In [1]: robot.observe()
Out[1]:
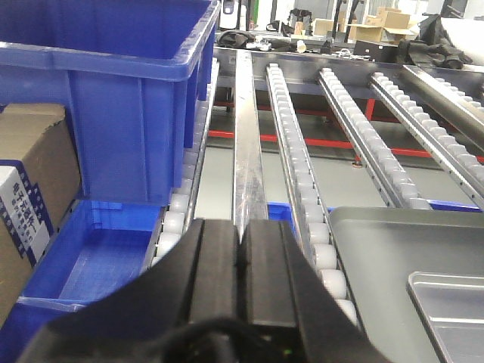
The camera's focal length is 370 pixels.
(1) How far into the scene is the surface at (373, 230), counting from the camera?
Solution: I'd estimate 0.453 m.
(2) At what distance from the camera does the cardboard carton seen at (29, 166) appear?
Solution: The camera is 0.294 m from the cardboard carton seen at (29, 166).
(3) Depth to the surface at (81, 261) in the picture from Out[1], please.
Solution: I'd estimate 1.204 m.
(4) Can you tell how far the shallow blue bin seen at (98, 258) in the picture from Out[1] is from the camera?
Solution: I'd say 1.164 m.
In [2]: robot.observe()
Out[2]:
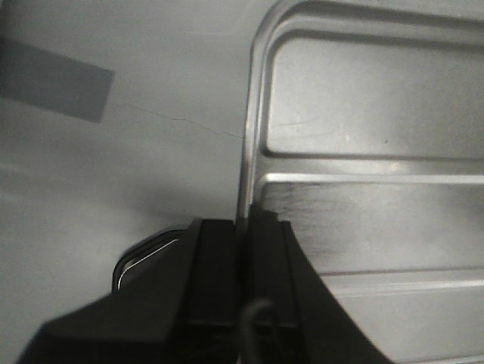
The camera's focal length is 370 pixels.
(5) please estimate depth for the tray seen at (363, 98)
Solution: I'd say 0.151 m.
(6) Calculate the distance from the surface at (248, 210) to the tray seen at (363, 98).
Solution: About 0.071 m apart.
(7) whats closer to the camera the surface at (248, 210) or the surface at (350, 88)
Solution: That would be the surface at (248, 210).
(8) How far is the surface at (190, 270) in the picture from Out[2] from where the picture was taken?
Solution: Roughly 0.088 m.
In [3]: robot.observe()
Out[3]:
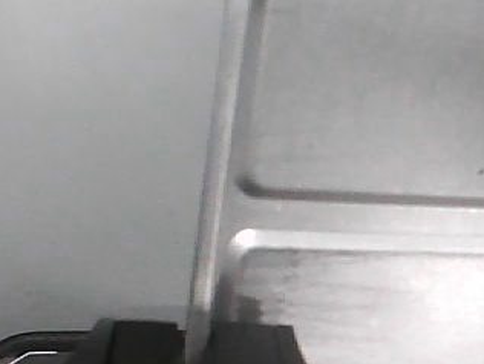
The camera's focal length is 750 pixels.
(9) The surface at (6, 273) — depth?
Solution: Somewhere near 0.955 m.
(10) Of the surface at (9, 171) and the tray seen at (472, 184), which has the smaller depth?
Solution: The tray seen at (472, 184).
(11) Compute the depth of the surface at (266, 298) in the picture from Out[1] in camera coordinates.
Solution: Approximately 0.079 m.
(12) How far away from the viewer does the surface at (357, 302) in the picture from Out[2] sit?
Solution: Looks like 0.170 m.
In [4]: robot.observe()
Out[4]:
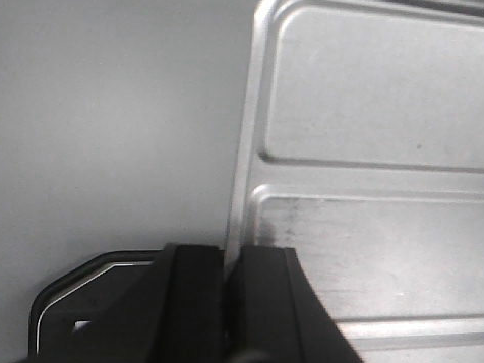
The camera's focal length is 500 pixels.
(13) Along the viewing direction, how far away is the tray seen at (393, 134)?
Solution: Around 0.148 m.
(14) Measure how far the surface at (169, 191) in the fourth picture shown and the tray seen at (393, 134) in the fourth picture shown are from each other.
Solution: approx 0.900 m
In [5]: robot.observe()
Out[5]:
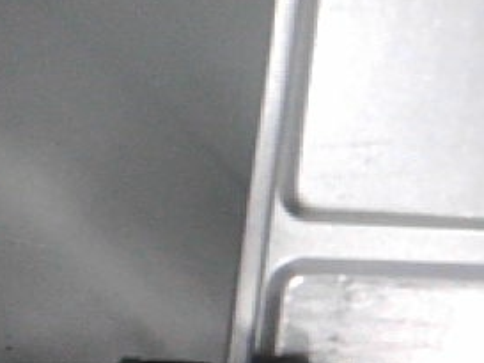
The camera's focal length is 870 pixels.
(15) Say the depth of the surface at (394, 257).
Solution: Looks like 0.138 m.
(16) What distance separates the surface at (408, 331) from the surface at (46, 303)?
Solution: About 0.870 m.
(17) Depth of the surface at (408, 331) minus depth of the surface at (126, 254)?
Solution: -0.858 m.
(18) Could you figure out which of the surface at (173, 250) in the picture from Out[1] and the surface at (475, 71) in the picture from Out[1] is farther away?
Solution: It's the surface at (475, 71) in the picture from Out[1].
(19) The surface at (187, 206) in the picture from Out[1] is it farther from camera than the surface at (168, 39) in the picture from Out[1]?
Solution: No.
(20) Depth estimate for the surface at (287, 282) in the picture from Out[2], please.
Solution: 0.086 m, roughly.
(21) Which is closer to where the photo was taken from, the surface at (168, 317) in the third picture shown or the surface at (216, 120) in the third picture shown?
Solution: That would be the surface at (216, 120) in the third picture shown.
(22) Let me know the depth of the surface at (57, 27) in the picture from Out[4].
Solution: 0.897 m from the camera.
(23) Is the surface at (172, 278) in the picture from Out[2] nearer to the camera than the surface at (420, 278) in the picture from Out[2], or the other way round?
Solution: It's the surface at (172, 278) in the picture from Out[2].
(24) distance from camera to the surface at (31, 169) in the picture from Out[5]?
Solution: Its depth is about 0.984 m.
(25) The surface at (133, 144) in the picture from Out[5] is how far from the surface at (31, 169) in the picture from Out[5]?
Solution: That's roughly 0.119 m.
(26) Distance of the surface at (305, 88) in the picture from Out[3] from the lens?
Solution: Roughly 0.155 m.
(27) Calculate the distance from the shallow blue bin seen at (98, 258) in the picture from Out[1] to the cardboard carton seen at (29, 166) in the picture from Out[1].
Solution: roughly 0.952 m
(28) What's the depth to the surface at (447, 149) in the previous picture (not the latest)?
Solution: Estimated at 0.155 m.
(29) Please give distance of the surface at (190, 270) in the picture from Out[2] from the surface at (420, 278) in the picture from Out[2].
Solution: Approximately 0.135 m.
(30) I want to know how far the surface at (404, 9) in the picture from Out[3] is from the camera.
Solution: Around 0.158 m.
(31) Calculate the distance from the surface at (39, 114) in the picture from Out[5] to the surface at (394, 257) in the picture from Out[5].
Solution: Somewhere around 0.876 m.
